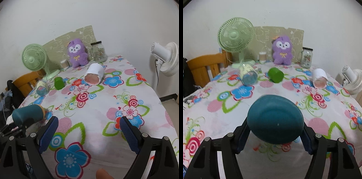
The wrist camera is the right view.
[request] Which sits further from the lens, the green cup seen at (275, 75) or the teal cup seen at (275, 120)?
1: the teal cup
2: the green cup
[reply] 2: the green cup
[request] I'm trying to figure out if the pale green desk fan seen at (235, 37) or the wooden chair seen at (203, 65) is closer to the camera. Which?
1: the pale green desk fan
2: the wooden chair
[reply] 1: the pale green desk fan
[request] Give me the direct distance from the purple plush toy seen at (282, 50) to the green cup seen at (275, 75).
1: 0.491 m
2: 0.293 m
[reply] 2: 0.293 m
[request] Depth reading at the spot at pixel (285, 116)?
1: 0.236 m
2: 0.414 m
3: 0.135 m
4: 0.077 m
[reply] 4: 0.077 m
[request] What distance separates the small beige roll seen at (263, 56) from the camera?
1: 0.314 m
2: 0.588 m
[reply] 2: 0.588 m
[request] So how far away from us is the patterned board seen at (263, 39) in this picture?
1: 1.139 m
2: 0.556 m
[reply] 2: 0.556 m
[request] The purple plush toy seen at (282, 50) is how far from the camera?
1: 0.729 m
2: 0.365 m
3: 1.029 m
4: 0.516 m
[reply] 4: 0.516 m
